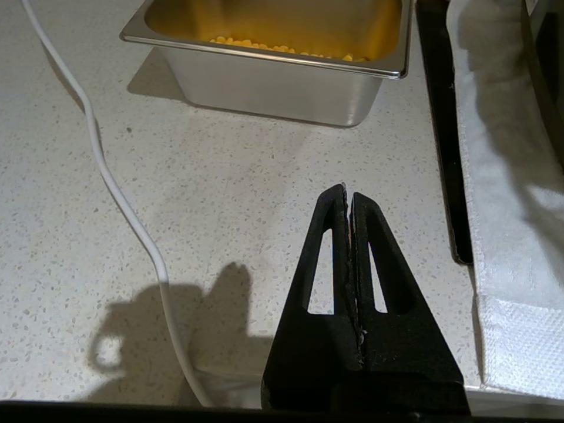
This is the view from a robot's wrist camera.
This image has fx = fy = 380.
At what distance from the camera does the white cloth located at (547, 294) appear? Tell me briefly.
295 mm from the camera.
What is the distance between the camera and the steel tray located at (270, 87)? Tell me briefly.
Estimated at 374 mm.
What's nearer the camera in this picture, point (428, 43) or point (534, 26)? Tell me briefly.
Point (534, 26), it seems.
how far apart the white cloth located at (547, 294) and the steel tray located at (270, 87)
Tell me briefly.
Estimated: 305 mm.
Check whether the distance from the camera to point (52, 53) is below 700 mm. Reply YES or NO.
YES
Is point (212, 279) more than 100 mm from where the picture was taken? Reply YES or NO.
YES
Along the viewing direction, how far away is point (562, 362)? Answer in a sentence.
I'd say 267 mm.
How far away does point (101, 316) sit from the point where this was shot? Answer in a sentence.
Its depth is about 300 mm.
